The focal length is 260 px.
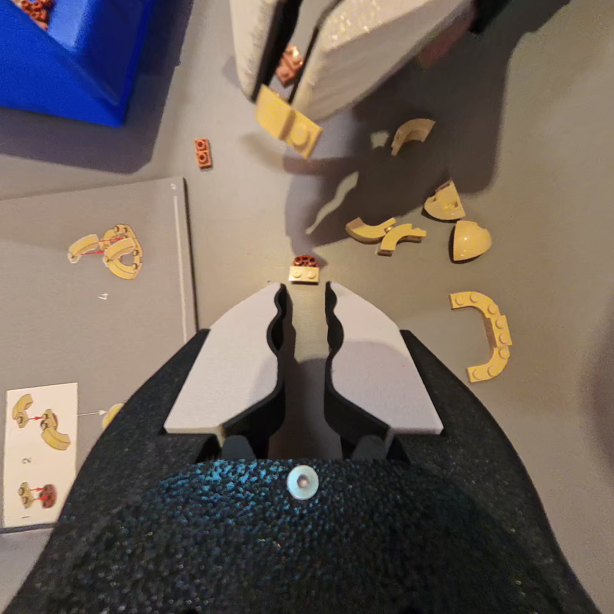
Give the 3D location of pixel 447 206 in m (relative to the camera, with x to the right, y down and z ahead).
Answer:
(0.080, -0.057, 0.146)

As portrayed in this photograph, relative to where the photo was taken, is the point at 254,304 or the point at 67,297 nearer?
the point at 254,304

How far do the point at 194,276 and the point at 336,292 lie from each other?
0.087m

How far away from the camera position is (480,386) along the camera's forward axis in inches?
5.50

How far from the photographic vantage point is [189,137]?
0.158 metres

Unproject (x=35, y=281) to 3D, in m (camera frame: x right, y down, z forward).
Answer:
(-0.157, -0.015, 0.149)

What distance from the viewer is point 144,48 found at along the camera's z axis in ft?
0.536

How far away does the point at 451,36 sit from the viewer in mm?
91

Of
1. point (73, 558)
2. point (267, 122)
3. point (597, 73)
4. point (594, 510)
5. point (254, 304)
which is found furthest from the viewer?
point (597, 73)

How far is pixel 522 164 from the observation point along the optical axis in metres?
0.151

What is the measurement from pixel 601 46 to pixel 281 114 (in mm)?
230

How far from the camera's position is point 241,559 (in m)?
0.040

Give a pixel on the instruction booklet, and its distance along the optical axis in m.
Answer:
(99, 282), 0.148 m

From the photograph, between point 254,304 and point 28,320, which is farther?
point 28,320

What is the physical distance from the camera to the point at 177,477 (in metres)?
0.050

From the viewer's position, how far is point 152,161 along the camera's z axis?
0.157m

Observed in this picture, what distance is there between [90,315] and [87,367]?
0.029 m

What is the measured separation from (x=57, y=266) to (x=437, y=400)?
203 mm

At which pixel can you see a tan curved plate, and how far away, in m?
(502, 354), 0.138 m
